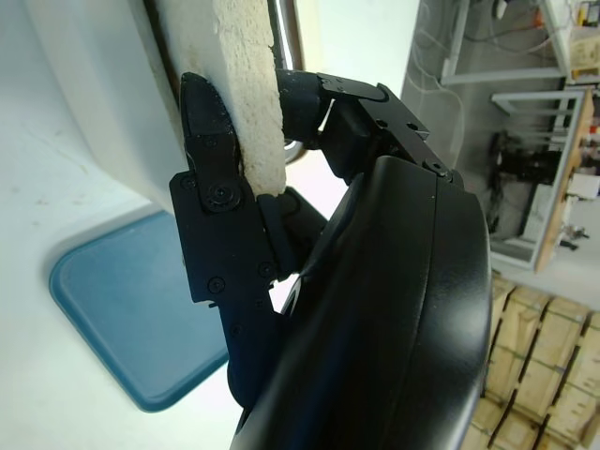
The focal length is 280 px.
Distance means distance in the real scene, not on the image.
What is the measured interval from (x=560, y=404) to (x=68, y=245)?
12.010ft

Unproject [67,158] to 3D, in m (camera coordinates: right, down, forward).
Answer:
(-0.195, -0.054, 0.245)

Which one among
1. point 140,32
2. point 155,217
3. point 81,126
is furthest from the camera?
point 155,217

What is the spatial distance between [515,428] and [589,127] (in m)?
2.97

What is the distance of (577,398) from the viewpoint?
7.406 feet

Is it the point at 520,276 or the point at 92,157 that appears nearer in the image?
the point at 92,157

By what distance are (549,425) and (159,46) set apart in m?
3.77

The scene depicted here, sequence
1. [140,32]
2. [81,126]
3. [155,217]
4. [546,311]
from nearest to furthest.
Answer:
[140,32] → [81,126] → [155,217] → [546,311]

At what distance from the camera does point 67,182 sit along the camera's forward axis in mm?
250

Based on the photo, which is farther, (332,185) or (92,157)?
(332,185)

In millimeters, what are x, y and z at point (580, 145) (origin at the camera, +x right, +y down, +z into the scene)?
(2820, -721, 2643)

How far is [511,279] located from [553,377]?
93.8 centimetres

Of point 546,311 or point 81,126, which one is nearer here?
point 81,126

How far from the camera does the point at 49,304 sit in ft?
0.86

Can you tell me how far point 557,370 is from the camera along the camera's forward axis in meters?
2.39

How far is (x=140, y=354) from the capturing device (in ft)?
1.09

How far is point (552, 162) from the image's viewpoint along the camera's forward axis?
347.8cm

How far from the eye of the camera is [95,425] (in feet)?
1.04

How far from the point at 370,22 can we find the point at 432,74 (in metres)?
2.10

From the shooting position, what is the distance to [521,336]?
2599 millimetres

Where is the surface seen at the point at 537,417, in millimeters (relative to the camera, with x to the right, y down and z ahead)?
(2236, 1782, 2437)

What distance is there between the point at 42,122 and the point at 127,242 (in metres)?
0.13

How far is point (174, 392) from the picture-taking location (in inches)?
14.68
